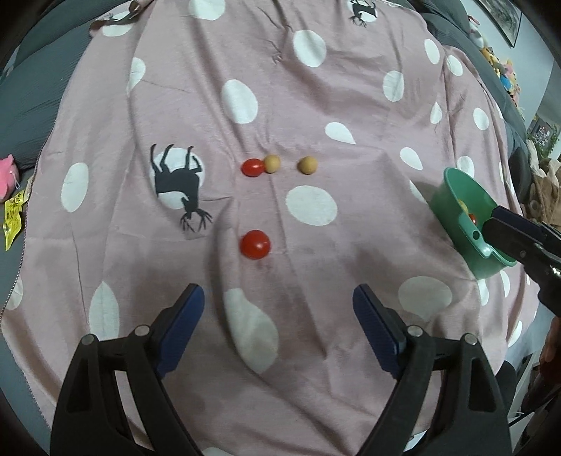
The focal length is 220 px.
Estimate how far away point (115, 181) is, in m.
0.197
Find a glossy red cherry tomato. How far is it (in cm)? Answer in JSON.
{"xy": [255, 244], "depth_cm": 20.6}
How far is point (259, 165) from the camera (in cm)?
28.5
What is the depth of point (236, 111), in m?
0.269
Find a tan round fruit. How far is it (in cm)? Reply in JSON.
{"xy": [271, 163], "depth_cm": 29.3}
